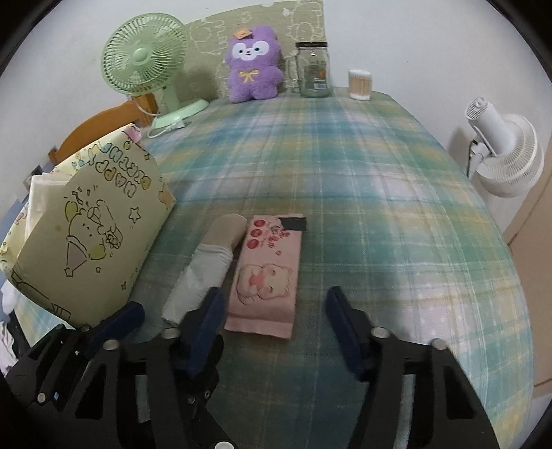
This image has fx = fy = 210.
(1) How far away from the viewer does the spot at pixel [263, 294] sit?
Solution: It's 120 mm away.
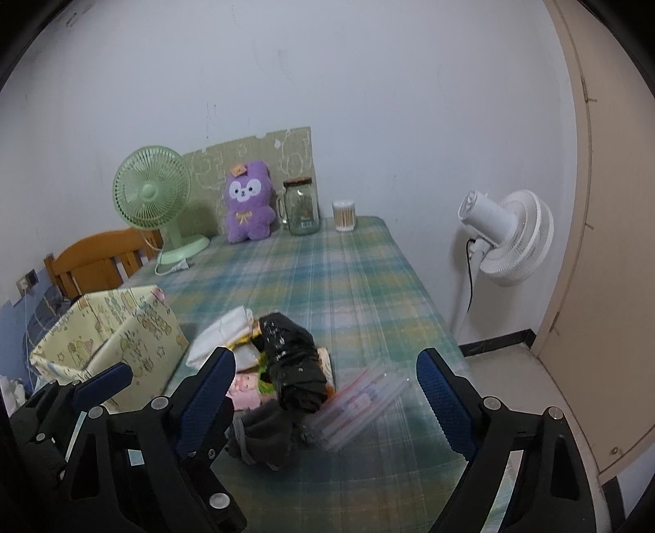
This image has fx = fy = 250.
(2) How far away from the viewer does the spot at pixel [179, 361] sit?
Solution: It's 280 mm away.
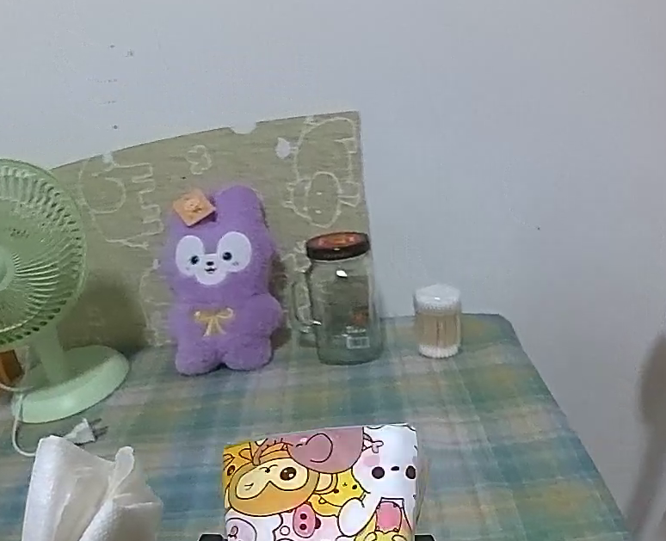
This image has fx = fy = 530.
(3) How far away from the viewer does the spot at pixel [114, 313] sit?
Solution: It's 703 mm away.
